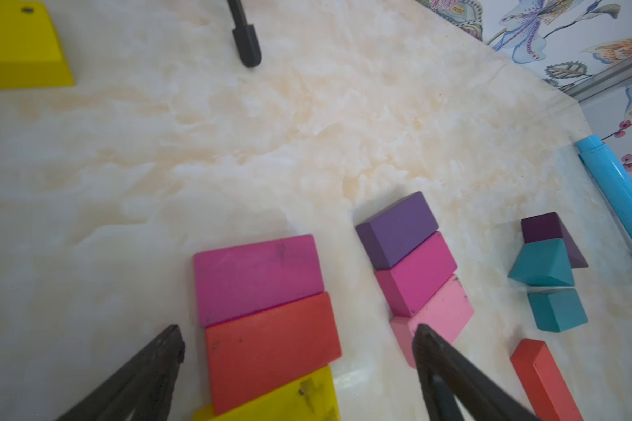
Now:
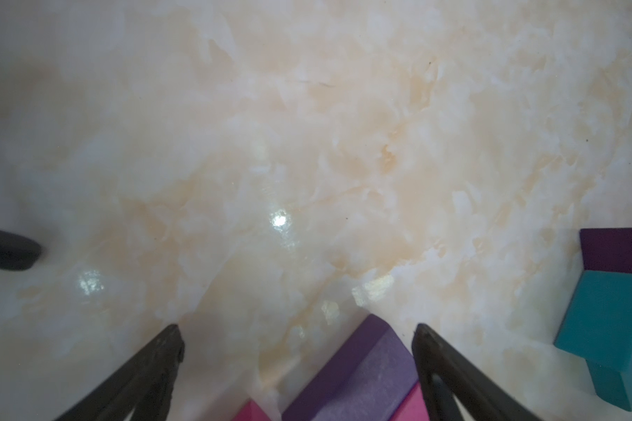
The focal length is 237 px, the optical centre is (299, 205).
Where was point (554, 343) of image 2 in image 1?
[509, 276]
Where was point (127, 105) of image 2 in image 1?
[301, 34]
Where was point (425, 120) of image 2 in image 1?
[437, 117]
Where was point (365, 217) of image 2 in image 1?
[404, 143]
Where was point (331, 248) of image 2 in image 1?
[386, 147]
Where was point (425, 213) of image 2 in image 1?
[435, 160]
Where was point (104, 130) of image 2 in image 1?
[289, 37]
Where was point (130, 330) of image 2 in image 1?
[282, 125]
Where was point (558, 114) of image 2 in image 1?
[505, 154]
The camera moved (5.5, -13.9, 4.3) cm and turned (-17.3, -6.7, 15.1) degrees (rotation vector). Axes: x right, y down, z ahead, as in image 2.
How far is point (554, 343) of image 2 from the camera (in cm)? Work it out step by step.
In image 1: (509, 276)
Lens distortion: small, but non-square pixels can throw off triangulation
Estimated depth ≈ 15.0 cm
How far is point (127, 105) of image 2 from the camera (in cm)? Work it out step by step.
In image 1: (301, 34)
Lens distortion: small, but non-square pixels can throw off triangulation
Estimated depth ≈ 10.2 cm
